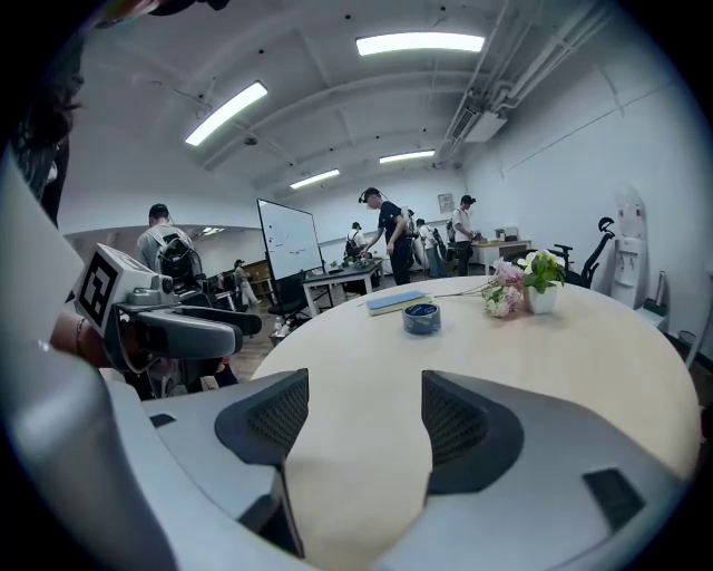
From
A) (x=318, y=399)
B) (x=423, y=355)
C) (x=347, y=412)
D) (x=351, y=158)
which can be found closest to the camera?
(x=347, y=412)

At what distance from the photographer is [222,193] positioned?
2.923 m

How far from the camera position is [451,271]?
4155mm

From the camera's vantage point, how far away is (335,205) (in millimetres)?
4812

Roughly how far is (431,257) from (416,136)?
2.924 meters

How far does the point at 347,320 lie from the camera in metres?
0.554

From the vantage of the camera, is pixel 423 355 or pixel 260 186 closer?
pixel 423 355

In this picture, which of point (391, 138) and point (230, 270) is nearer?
point (391, 138)

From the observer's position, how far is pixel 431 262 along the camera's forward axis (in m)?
3.920

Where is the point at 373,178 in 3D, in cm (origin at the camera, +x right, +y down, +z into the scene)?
(40.3, -326.4, 450.0)

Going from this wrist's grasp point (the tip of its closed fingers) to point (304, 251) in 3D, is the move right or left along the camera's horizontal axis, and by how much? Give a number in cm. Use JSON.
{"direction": "left", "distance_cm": 80.0}

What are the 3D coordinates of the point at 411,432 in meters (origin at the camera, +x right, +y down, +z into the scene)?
(0.061, 0.170, 0.160)

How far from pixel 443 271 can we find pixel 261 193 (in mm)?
5489

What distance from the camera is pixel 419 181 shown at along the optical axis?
14.345ft

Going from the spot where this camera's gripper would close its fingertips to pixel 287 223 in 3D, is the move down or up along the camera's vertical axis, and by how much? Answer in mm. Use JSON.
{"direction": "up", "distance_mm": 898}

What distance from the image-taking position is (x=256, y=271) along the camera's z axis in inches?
201.62

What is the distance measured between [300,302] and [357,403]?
2.221 meters

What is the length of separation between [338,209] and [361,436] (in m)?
5.382

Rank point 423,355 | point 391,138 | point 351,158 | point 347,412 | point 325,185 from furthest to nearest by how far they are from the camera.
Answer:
1. point 325,185
2. point 351,158
3. point 391,138
4. point 423,355
5. point 347,412

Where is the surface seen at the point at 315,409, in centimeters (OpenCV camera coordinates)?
(-6.7, 18.4, 21.9)

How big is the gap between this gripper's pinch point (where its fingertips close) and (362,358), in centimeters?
24.6

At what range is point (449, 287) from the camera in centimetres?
68.2

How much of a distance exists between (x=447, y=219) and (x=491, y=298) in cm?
523.4

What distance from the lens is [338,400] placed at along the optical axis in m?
0.233

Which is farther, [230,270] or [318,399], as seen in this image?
[230,270]

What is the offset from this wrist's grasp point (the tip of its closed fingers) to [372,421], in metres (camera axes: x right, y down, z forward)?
(0.023, 0.120, 0.081)

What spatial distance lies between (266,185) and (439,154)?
189.97 inches
